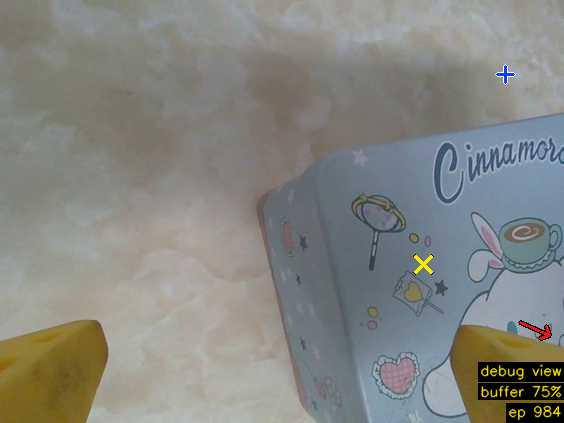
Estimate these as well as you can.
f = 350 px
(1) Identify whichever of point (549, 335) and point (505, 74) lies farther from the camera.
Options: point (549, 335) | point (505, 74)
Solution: point (505, 74)
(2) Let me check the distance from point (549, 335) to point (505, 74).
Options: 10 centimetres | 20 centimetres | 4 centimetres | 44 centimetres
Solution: 20 centimetres
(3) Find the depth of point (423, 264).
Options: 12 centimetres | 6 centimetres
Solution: 12 centimetres
